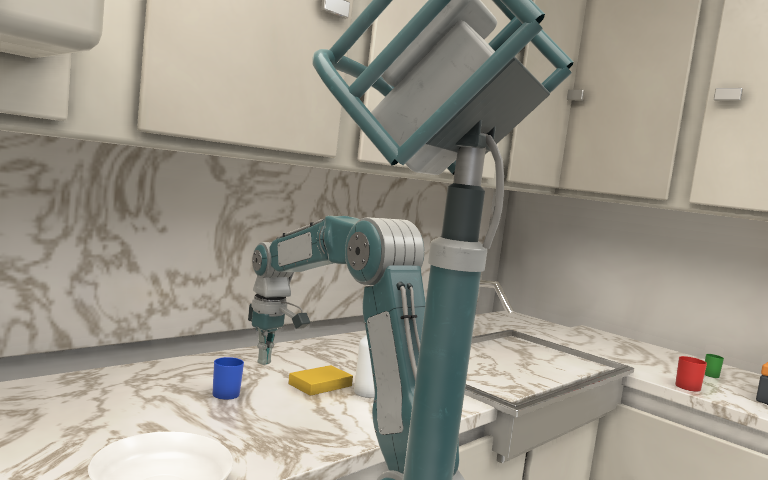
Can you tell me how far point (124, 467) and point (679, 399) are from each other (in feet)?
5.263

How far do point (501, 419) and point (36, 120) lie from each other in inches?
48.59

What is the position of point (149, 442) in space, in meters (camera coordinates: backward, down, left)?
(-1.062, 0.354, 0.410)

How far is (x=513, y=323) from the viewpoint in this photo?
254.4 cm

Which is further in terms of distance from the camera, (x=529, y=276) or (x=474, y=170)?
(x=529, y=276)

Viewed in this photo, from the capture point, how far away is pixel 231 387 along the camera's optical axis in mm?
1391

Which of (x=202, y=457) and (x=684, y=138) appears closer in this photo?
(x=202, y=457)

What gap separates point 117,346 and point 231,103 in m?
0.854

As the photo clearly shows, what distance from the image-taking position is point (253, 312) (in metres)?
1.194

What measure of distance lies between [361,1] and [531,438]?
123.2 centimetres

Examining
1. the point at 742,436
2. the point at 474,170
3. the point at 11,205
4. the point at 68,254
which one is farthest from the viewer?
the point at 742,436

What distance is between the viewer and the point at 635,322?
261.9 centimetres

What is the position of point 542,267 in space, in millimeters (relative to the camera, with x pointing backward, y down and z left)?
(-2930, 133, -765)

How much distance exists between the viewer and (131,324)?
1.700 m

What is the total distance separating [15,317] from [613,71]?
6.833ft

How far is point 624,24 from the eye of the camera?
2.228 m

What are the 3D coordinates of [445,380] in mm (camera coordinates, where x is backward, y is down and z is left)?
(-606, 140, -61)

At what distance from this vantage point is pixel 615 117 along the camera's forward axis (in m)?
2.250

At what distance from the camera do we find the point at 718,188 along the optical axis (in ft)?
6.586

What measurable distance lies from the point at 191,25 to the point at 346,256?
65.7 centimetres

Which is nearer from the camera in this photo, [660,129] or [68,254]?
[68,254]

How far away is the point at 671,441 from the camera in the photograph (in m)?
1.884

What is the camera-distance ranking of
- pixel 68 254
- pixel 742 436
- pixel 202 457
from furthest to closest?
pixel 742 436 → pixel 68 254 → pixel 202 457
